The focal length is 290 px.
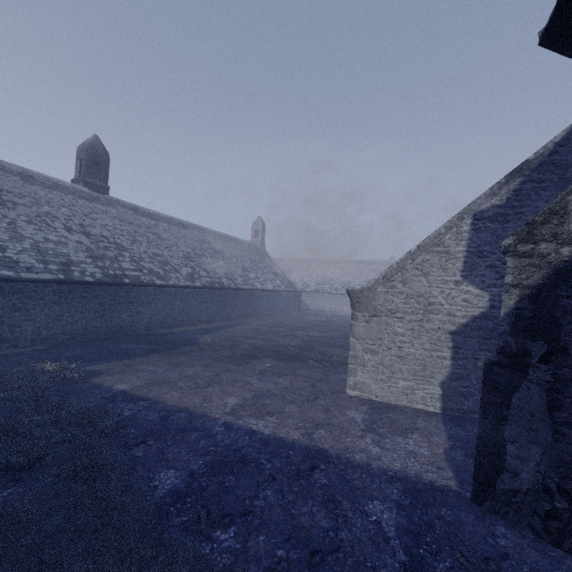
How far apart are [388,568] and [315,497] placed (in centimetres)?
131

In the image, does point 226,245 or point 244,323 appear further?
point 226,245

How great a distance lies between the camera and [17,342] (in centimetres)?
1154

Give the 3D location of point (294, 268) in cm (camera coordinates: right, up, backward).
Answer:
(159, 326, -5347)

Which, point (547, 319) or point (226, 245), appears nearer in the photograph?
point (547, 319)

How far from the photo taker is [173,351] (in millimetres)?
12844

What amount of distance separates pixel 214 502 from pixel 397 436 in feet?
13.9

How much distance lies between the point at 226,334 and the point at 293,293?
20264mm

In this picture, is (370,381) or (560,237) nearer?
(560,237)

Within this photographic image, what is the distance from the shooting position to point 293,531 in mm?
3766

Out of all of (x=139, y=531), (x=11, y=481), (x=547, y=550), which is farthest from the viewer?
(x=11, y=481)

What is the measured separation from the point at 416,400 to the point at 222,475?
5.88 m

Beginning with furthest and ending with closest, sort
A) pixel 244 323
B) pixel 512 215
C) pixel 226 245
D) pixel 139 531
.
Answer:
pixel 226 245 → pixel 244 323 → pixel 512 215 → pixel 139 531

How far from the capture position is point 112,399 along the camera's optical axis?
292 inches

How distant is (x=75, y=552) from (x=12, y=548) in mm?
765

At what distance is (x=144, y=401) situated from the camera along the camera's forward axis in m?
7.43

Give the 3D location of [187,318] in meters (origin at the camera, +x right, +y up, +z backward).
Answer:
(-6.96, -2.30, -20.16)

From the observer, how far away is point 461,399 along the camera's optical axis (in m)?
7.79

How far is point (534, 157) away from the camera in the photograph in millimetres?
7410

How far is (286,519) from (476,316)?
681cm

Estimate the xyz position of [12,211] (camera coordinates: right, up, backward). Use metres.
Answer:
(-12.99, 3.55, -13.61)

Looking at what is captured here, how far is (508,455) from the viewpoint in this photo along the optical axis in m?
4.21

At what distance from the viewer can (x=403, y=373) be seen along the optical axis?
8.32m
